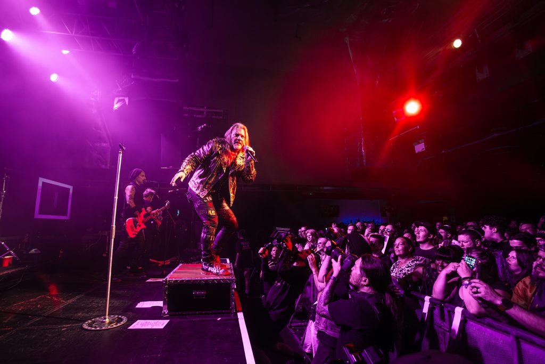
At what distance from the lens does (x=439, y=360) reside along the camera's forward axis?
1.16 meters

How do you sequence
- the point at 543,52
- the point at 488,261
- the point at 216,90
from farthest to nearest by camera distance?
the point at 216,90 → the point at 543,52 → the point at 488,261

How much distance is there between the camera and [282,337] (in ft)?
14.9

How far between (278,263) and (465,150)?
940 centimetres

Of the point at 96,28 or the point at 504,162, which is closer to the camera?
the point at 96,28

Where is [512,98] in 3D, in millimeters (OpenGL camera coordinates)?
(6146, 2128, -6391)

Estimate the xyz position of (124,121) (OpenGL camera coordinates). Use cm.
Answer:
(-531, 218, -897)

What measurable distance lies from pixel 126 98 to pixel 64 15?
2.44 meters

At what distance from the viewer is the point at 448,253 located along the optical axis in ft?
9.34

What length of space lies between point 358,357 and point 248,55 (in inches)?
379

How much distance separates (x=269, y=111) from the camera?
10.9 m

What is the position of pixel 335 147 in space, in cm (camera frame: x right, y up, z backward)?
(289, 160, -1152)

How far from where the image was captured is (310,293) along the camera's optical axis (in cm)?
446

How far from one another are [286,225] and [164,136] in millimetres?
7134

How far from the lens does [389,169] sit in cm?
1049

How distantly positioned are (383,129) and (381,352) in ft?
28.6

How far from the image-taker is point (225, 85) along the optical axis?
33.7ft

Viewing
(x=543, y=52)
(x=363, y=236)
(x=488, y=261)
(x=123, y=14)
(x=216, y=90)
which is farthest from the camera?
(x=216, y=90)

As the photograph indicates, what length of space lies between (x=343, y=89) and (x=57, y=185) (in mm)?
11088

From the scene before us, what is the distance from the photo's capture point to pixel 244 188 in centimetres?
1101

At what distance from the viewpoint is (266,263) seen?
206 inches

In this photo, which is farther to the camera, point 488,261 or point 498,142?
point 498,142

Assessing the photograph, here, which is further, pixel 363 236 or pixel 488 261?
pixel 363 236
